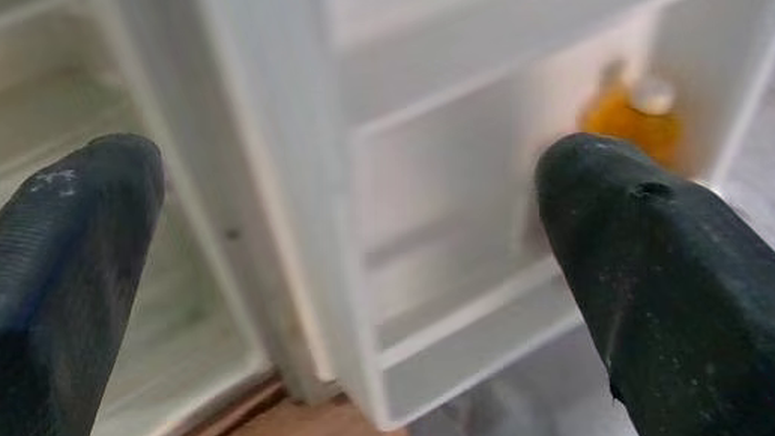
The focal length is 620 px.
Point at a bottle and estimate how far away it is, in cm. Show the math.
Location: (639, 116)
Edges: (601, 95), (679, 130)
Size in pixels = sqrt((679 - 601)**2 + (130 - 95)**2) = 85 px
True size ~ 6.7 cm
Depth = focal length * true size / size in pixels = 620 * 6.7 / 85 = 48.9 cm
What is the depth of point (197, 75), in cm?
33.4
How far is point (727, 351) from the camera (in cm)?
6.1
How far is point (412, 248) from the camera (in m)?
0.52
